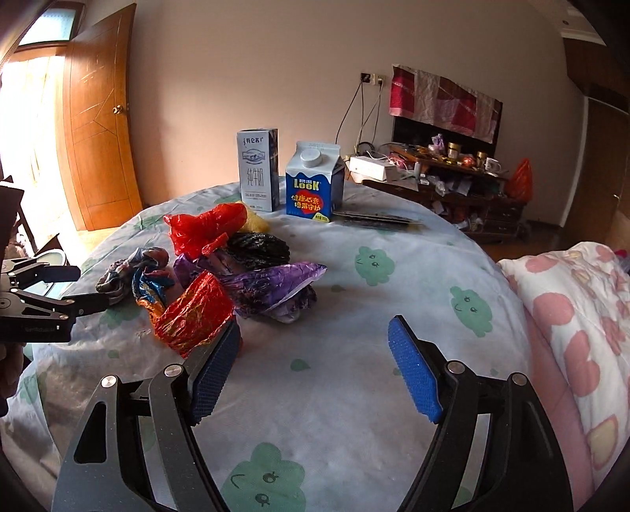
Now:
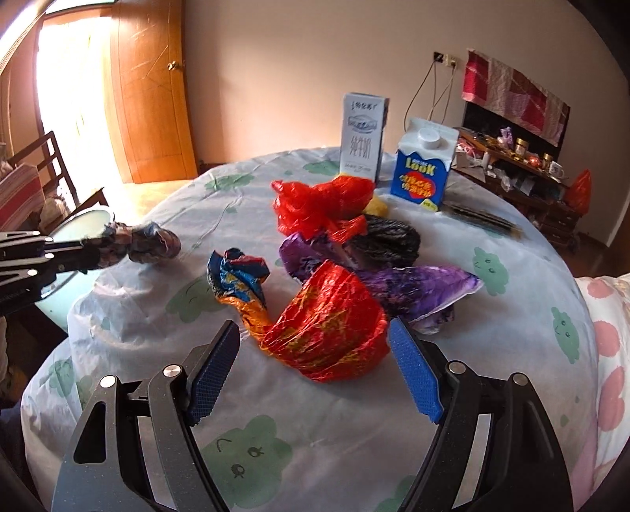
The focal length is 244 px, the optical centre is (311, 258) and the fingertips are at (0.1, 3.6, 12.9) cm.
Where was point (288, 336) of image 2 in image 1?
[167, 324]
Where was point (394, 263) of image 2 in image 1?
[261, 268]
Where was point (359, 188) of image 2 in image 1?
[231, 212]
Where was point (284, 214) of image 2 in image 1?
[175, 240]
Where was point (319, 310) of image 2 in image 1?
[188, 305]
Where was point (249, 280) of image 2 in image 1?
[156, 287]
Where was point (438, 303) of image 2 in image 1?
[287, 293]
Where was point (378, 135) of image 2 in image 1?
[267, 164]
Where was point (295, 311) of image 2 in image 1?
[175, 307]
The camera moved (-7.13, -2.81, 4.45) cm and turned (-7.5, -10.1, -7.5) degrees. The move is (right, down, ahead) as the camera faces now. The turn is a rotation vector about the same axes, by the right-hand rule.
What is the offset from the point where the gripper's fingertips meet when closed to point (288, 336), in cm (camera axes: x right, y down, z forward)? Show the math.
Match in image 1: (167, 324)
Lens distortion: too large to triangulate
Depth ~ 13.3 cm
Right of the camera ~ -1.3 cm
Down from the camera ~ 4.4 cm
From the fingertips = (right, down, depth) - fingertips = (-1.3, 4.4, 13.3) - (0.1, 3.6, 12.9) = (-1.4, 0.8, 0.4) cm
Between the fingers? yes
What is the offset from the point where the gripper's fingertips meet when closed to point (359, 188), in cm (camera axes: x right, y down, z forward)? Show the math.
Match in image 1: (231, 212)
Lens distortion: too large to triangulate
Depth ~ 19.6 cm
Right of the camera ~ 4.0 cm
Down from the camera ~ -5.9 cm
From the fingertips = (right, down, depth) - fingertips = (4.0, -5.9, 19.6) - (0.1, 3.6, 12.9) = (3.9, -9.5, 6.7) cm
Between the fingers? no
